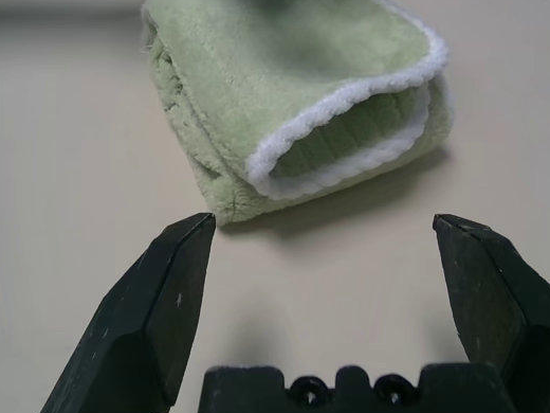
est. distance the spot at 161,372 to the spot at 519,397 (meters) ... 0.069
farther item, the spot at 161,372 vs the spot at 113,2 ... spot at 113,2
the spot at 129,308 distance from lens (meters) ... 0.077
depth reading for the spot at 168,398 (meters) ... 0.084
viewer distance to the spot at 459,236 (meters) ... 0.100
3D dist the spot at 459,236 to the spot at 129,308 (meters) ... 0.076
